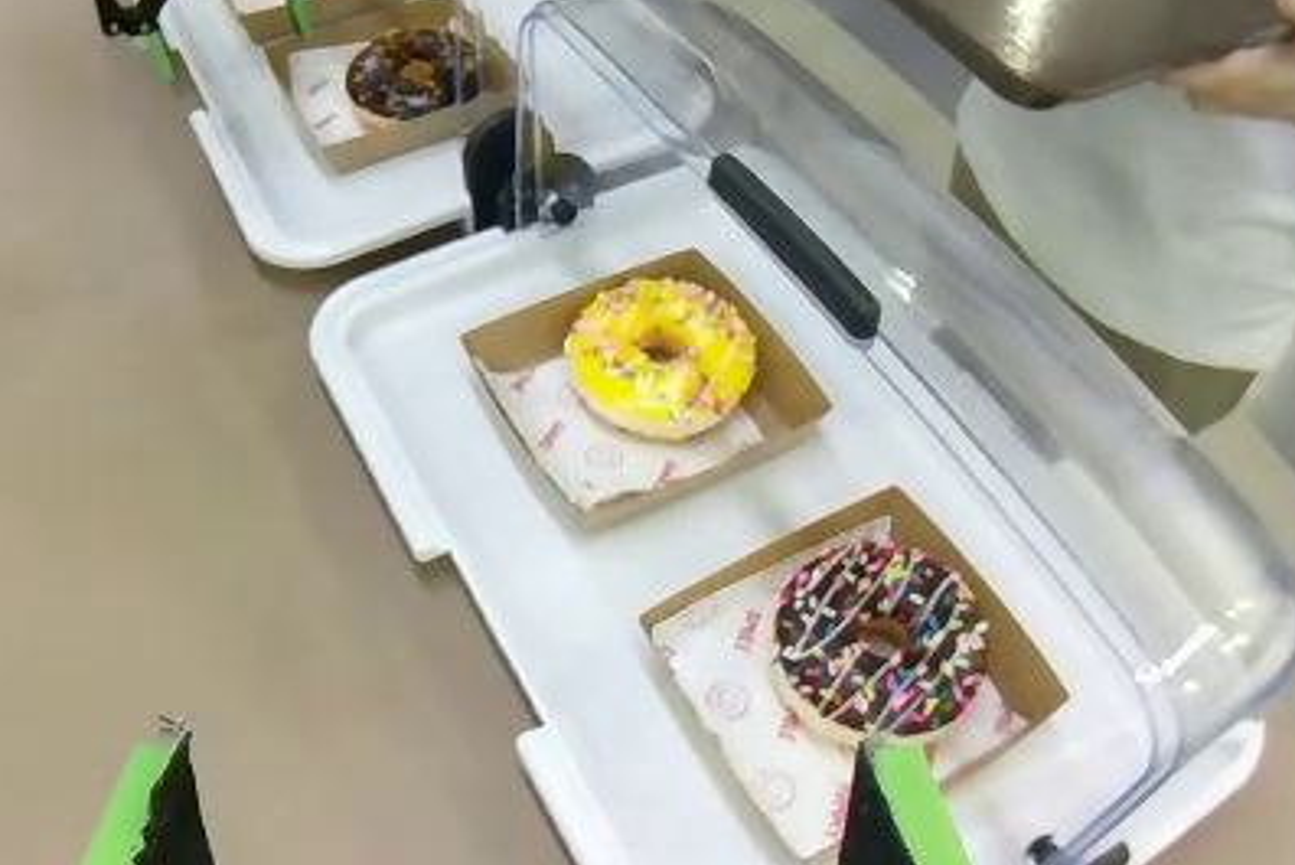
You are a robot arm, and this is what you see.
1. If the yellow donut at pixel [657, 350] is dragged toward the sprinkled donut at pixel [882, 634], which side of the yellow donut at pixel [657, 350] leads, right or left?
Right.
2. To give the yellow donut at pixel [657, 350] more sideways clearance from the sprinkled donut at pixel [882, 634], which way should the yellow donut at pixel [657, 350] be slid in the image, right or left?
Left.
